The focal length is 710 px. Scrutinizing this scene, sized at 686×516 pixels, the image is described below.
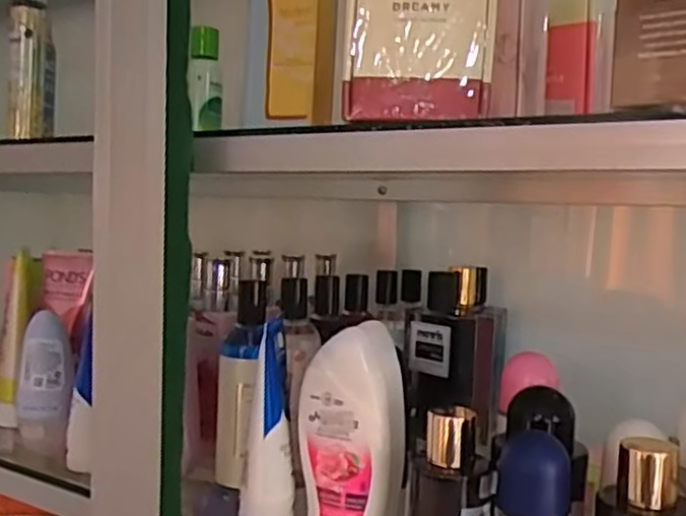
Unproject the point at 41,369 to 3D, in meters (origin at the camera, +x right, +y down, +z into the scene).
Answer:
(-0.237, 0.087, 0.561)

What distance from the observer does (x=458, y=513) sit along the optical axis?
0.380 meters

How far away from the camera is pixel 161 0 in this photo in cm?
40.6

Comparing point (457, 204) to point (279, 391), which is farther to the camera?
point (457, 204)

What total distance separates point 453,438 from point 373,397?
0.174ft

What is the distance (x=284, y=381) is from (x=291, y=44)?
0.698 ft

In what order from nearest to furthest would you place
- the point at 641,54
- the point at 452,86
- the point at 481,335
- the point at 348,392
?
1. the point at 641,54
2. the point at 452,86
3. the point at 348,392
4. the point at 481,335

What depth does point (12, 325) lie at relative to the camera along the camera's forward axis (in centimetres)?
65.0

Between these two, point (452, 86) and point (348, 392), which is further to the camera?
point (348, 392)

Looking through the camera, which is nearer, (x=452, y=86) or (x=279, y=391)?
(x=452, y=86)

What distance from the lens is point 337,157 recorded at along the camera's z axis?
2.172ft

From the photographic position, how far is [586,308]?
2.466 feet

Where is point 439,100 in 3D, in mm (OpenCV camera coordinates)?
(49, -80, 363)

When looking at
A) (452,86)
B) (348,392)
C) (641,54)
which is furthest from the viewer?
(348,392)

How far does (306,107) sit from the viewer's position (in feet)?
1.460

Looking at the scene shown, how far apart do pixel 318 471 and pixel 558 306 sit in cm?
41.5

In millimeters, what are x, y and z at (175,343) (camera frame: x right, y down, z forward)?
(-99, 51, 423)

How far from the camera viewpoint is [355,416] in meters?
0.412

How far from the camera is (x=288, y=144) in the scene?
64.0cm

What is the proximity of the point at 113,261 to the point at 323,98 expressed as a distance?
165mm

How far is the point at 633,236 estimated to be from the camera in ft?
2.450

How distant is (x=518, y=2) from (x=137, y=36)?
0.218 metres

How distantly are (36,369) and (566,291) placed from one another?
0.517 metres
